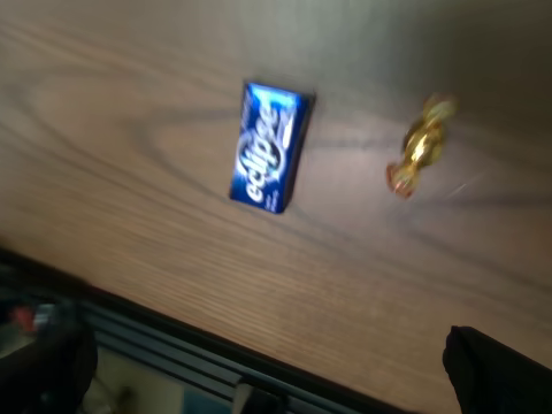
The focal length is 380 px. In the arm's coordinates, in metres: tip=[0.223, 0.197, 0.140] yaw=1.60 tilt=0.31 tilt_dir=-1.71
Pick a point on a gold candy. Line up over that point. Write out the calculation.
Gold candy: pixel (422, 139)
Where the gripper would land: (353, 159)
Offset right in the image: about 0.038 m
Offset up in the image: about 0.018 m
Image right, in the arm's axes = (cos(yaw), sin(yaw)) = (cos(1.60), sin(1.60)) = (-0.029, 1.000)
Image up, in the arm's axes = (-sin(yaw), cos(yaw)) = (-1.000, -0.029)
Move = offset right * image right + offset up * image up = 0.038 * (-0.029, 1.000) + 0.018 * (-1.000, -0.029) = (-0.019, 0.037) m
Target = tip + move = (0.223, 0.197) + (-0.019, 0.037) = (0.204, 0.234) m
Distance to move = sqrt((-0.019)^2 + 0.037^2) = 0.042 m
Already lined up (within 0.02 m)? 0.042 >= 0.02, so no
